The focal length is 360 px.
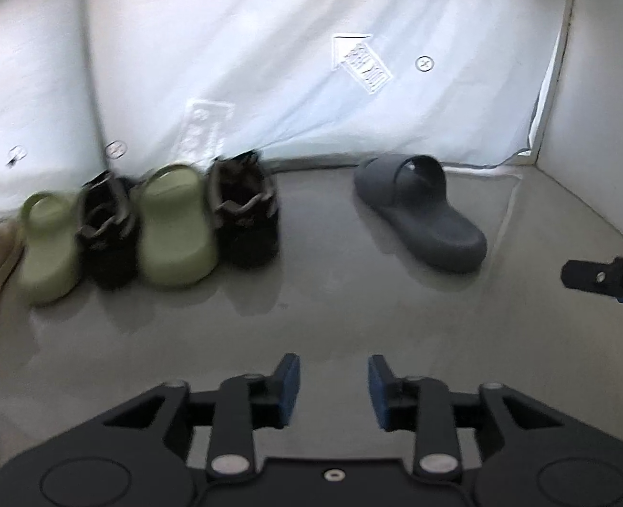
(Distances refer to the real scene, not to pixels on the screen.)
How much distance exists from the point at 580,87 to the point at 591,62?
0.068 meters

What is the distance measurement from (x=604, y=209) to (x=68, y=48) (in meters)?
1.005

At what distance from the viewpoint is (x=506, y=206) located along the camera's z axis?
536mm

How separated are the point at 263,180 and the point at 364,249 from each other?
0.145 metres

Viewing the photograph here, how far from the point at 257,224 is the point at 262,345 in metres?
0.128

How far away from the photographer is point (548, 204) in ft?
1.832

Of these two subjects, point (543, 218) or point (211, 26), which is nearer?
point (211, 26)

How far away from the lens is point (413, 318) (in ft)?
1.118

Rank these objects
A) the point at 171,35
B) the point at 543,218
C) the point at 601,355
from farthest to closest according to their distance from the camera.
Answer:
the point at 543,218 > the point at 171,35 > the point at 601,355

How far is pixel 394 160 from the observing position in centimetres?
47.6

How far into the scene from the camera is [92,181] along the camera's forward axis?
0.389 meters

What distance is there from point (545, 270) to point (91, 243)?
55.5cm

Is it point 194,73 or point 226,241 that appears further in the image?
point 194,73

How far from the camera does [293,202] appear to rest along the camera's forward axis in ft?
1.686

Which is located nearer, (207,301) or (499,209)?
(207,301)

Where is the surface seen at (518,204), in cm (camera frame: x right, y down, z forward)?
(36.0, -9.2, 54.6)

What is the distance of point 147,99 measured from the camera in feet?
1.525

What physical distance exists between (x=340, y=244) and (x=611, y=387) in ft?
1.196

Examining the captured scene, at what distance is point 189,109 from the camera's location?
19.33 inches

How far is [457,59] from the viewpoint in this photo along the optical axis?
1.734 feet

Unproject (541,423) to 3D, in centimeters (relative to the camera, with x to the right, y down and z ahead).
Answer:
(5.5, 4.0, 6.5)

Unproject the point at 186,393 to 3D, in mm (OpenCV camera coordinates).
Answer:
(-34, 37, 87)

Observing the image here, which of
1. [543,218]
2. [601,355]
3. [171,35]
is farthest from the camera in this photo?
[543,218]
